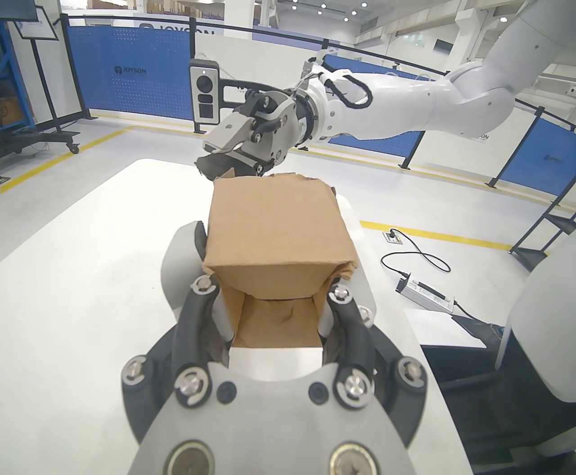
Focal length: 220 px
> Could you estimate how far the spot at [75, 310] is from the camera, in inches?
Somewhere near 9.5 in.
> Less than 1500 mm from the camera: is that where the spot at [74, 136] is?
no
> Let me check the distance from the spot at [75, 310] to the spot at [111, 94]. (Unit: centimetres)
About 352.9 cm apart.
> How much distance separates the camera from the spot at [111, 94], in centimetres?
The depth is 255.1 cm.
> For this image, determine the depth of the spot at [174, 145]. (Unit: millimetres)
Roughly 2375 mm.
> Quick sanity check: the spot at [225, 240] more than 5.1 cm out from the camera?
yes
